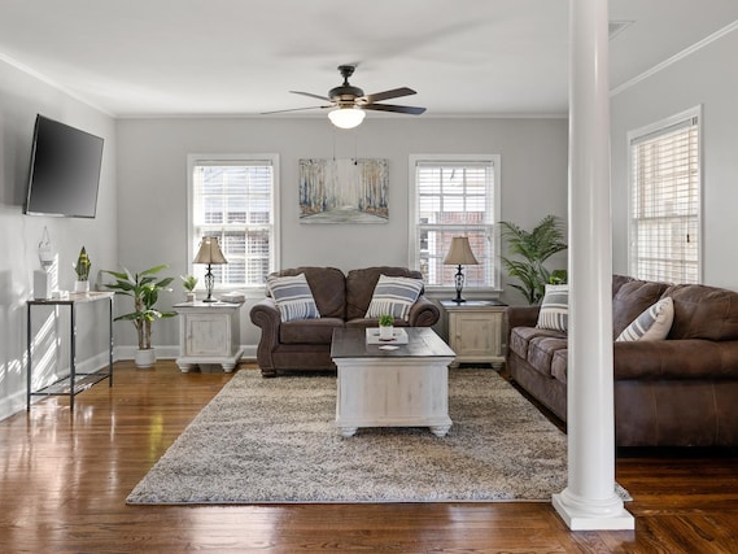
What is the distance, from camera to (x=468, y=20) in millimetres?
4122

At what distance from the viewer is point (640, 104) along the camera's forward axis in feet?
18.4

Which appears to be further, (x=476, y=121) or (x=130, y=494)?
(x=476, y=121)

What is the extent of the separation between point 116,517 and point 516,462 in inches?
82.8

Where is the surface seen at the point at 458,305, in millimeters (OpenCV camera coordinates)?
(902, 288, 6661)

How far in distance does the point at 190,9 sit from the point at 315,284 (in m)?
3.39

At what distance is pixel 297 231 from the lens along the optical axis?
23.6 feet

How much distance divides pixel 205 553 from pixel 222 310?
3973 mm

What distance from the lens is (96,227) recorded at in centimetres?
661

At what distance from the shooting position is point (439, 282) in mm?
7282

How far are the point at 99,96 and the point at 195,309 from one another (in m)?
2.19

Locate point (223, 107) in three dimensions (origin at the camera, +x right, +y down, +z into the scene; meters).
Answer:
(-1.47, -1.72, 6.69)

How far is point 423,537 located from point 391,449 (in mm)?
1180

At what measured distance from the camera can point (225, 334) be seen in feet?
21.3

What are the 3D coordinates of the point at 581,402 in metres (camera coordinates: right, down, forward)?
(0.93, 0.55, 2.91)

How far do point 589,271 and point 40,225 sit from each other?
448cm

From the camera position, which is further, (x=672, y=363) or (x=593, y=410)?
(x=672, y=363)

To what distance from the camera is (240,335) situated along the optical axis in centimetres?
726

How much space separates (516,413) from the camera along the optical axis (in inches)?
190

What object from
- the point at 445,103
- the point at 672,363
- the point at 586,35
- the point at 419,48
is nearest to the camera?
the point at 586,35

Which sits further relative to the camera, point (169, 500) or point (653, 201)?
point (653, 201)

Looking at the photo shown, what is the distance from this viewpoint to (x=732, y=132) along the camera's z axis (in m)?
4.31

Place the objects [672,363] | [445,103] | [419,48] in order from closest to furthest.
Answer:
[672,363] < [419,48] < [445,103]
